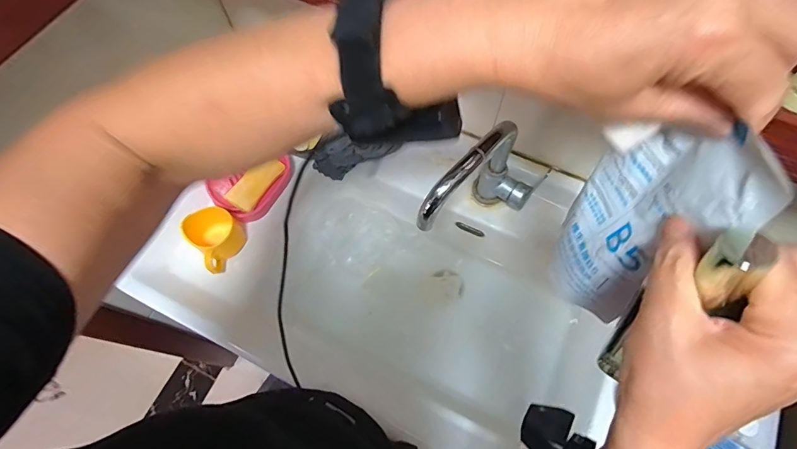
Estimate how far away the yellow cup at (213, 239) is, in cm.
71.5
